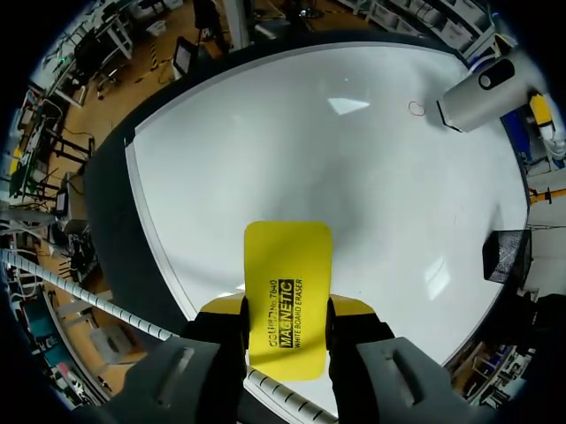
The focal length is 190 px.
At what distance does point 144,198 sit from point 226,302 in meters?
0.170

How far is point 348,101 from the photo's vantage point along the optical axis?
18.2 cm

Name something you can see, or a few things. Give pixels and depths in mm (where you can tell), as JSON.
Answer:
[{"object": "black holder", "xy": [506, 254]}, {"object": "eraser", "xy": [287, 266], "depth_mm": 92}, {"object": "probe", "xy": [478, 93]}]

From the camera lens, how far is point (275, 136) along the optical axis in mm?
176

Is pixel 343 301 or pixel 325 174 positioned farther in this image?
pixel 325 174

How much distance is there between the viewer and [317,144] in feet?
0.580

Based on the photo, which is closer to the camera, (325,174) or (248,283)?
(248,283)

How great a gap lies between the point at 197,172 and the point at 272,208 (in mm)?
86

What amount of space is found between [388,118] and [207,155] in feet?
0.706

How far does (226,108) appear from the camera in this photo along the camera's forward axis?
177 mm

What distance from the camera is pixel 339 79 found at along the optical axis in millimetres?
184

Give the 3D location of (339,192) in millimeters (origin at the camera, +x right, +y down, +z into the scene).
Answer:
(50, -23, 174)

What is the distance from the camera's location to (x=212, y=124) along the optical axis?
6.91 inches

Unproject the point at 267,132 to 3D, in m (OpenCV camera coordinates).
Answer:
(-0.020, -0.085, 0.176)

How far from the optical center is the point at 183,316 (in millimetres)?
161

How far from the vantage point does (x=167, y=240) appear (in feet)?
0.545

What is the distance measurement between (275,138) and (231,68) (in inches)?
5.31

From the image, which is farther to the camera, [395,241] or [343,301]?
[395,241]
